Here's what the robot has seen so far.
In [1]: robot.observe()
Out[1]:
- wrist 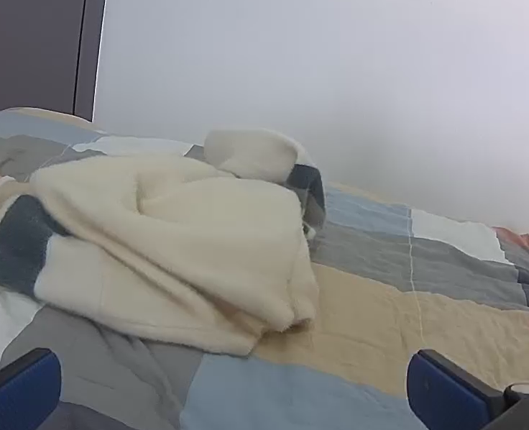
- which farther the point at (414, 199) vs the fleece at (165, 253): The point at (414, 199).
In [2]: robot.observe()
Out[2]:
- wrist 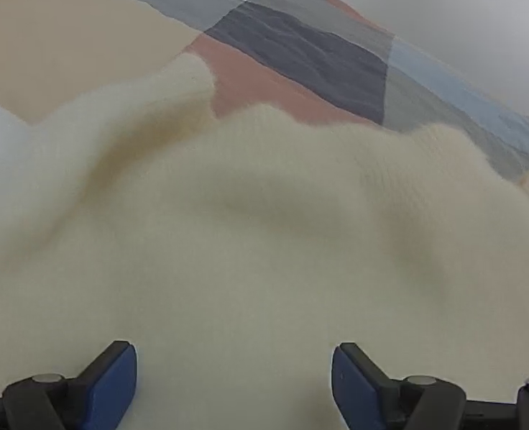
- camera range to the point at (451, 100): 25.1 inches.
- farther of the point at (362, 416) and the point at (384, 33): The point at (384, 33).
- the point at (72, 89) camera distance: 13.2 inches.
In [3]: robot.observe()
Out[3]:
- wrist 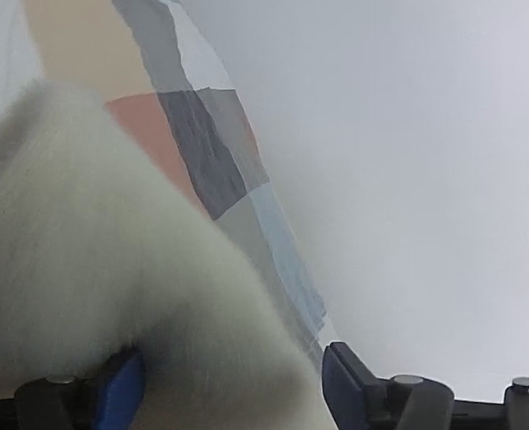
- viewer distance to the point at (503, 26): 52.0 inches.
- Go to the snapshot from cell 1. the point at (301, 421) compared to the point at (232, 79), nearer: The point at (301, 421).
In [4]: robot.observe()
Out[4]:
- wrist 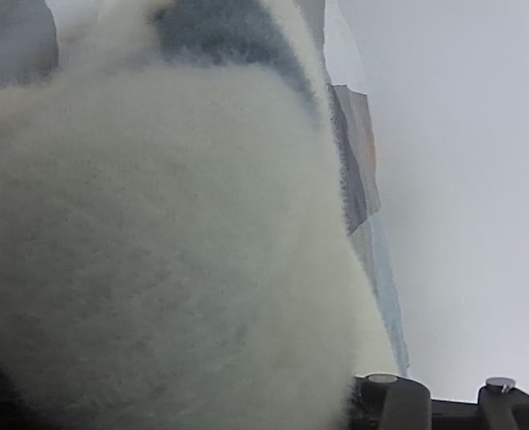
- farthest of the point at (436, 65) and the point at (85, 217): The point at (436, 65).
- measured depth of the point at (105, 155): 3.2 inches.
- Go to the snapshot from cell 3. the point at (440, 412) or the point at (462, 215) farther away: The point at (462, 215).
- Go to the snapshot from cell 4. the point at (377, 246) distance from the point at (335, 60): 10.7 inches.
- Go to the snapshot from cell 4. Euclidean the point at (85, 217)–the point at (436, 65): 52.3 inches.
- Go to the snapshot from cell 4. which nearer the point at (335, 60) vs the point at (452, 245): The point at (335, 60).
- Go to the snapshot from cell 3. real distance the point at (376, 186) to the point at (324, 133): 7.9 inches.
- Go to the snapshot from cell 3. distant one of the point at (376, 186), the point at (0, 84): The point at (376, 186).
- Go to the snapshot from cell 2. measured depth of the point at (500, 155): 22.4 inches.
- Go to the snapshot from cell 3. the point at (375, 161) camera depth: 57.7 inches.
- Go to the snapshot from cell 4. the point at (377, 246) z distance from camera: 30.7 inches.
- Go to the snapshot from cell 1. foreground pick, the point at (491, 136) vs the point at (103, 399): The point at (103, 399).
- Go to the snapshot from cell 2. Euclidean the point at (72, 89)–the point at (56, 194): 6.6 inches.
